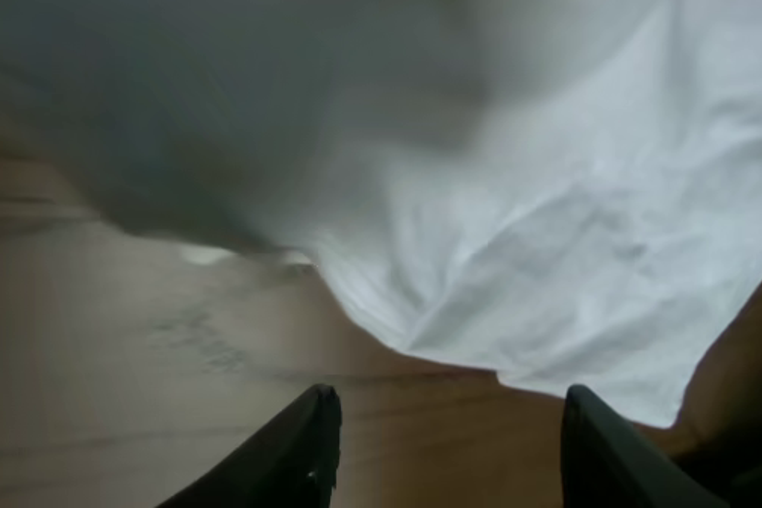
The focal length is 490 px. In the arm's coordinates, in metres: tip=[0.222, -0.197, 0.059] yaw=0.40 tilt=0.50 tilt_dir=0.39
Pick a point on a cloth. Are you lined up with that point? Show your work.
Cloth: at (532, 138)
Where the gripper would land: (330, 253)
Error right in the image ≈ 0.072 m
Error up in the image ≈ 0.028 m
Image right, in the arm's axes = (cos(yaw), sin(yaw)) = (cos(0.40), sin(0.40)) = (0.921, 0.389)
Image up, in the arm's axes = (-sin(yaw), cos(yaw)) = (-0.389, 0.921)
Move = error right × image right + error up × image up = 0.072 × (0.921, 0.389) + 0.028 × (-0.389, 0.921) = (0.055, 0.054) m
Target = tip + move = (0.222, -0.197) + (0.055, 0.054) = (0.277, -0.143) m
Length of the move = √(0.055² + 0.054²) = 0.077 m
Lined up (within 0.02 m)? 0.077 ≥ 0.02, so no
